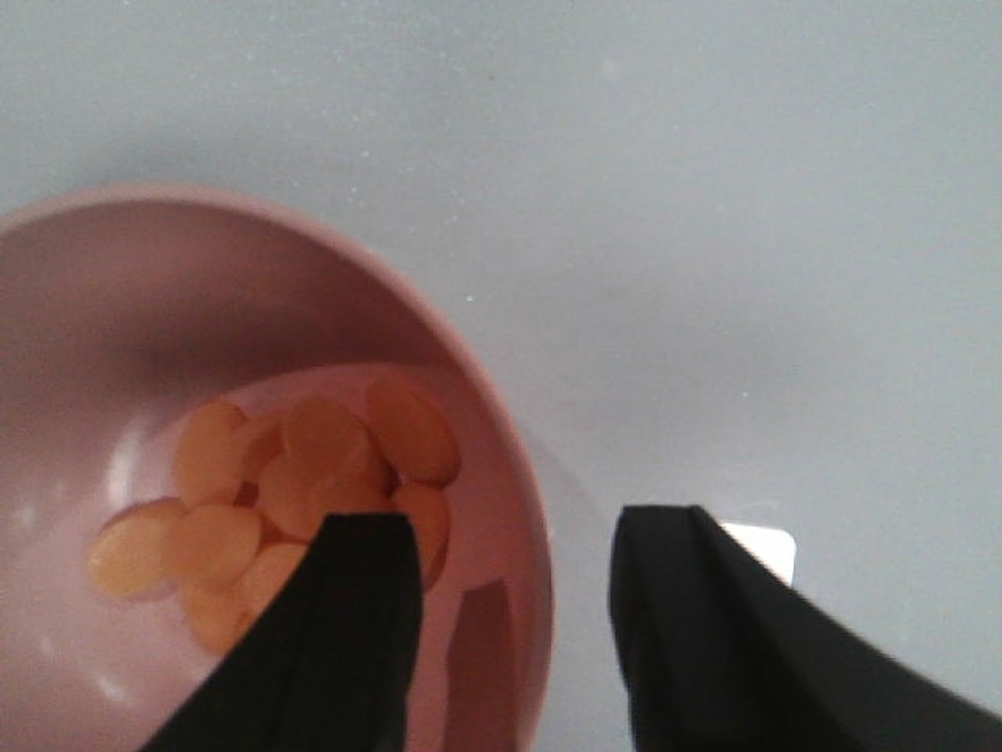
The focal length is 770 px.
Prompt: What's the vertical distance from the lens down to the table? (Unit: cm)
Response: 18.8 cm.

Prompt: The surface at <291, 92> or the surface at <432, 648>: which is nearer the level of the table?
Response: The surface at <291, 92>.

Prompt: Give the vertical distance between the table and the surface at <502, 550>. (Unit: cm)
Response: 2.4 cm.

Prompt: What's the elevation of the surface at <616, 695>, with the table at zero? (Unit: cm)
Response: 0.0 cm.

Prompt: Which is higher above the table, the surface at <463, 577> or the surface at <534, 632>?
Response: The surface at <534, 632>.

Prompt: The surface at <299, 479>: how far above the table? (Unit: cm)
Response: 1.7 cm.

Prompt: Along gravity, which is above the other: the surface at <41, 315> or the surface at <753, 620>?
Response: The surface at <753, 620>.

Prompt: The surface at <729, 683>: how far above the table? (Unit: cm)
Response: 11.0 cm.

